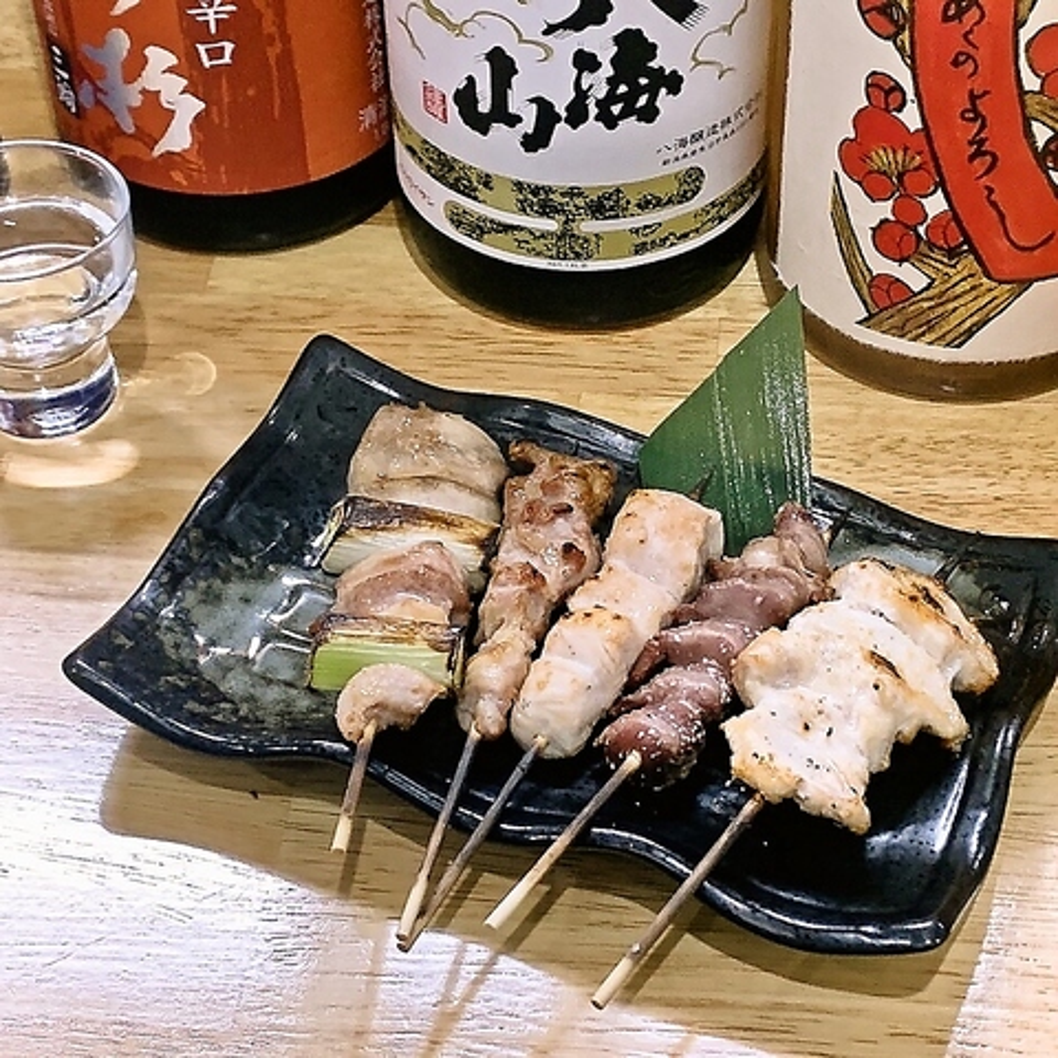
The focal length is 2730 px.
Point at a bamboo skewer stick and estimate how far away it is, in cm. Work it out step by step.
Position in the image: (675, 902)
Edges: (594, 1006), (761, 794)
Span in the image = √((761 - 594)² + (1006 - 794)²) = 270 px
Real span ≈ 6.1 cm
Distance from the camera = focal length · real span / span in the image = 2730 · 6.1 / 270 = 61.7 cm
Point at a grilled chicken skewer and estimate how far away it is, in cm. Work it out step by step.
Position in the image: (516, 613)
Edges: (406, 948), (569, 459)
Span in the image = √((569 - 406)² + (948 - 459)²) = 515 px
Real span ≈ 13.4 cm
Distance from the camera = focal length · real span / span in the image = 2730 · 13.4 / 515 = 71.0 cm
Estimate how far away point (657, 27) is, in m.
0.744
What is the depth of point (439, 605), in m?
0.699
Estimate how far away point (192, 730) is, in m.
0.689
